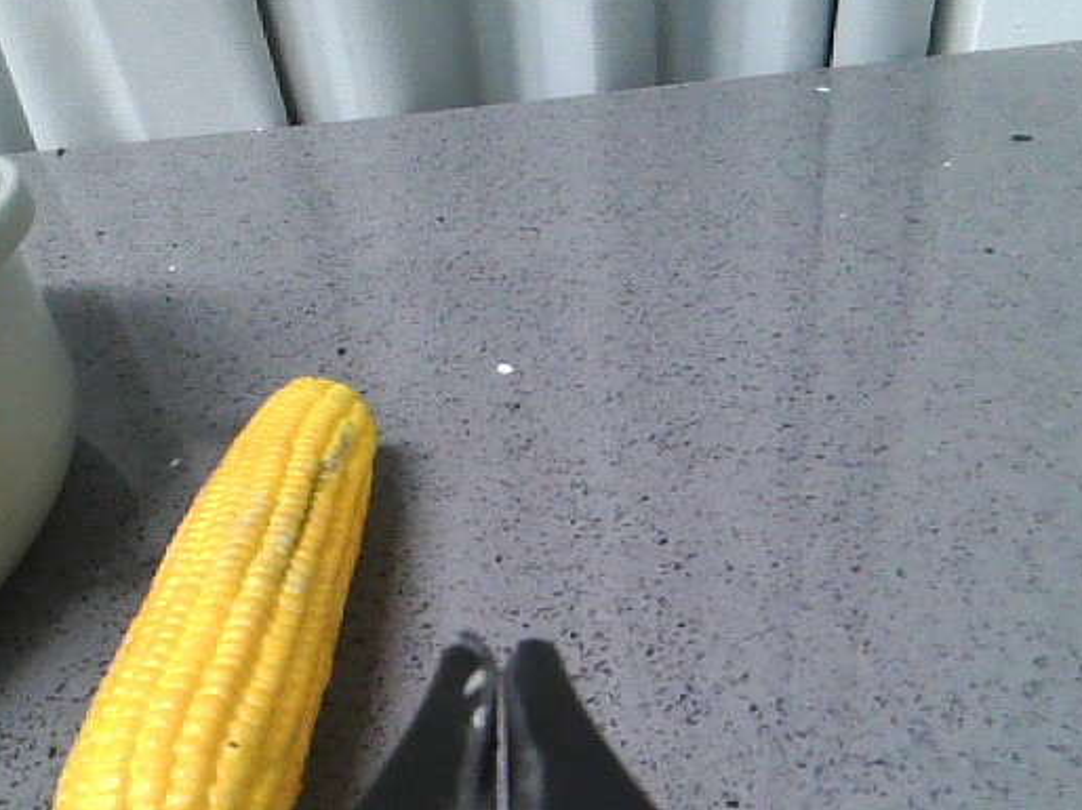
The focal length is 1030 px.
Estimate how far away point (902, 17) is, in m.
0.57
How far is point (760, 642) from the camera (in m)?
0.27
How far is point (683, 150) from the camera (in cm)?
49.4
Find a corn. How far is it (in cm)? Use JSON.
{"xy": [184, 768], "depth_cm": 20.4}
